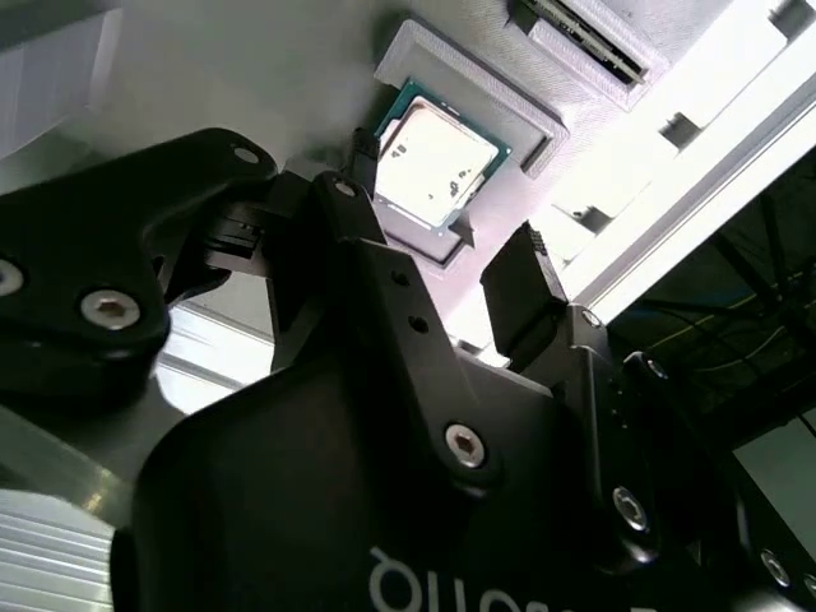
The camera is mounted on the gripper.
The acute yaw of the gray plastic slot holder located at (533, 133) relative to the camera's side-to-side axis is 32 deg.
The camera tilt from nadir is 42 deg.
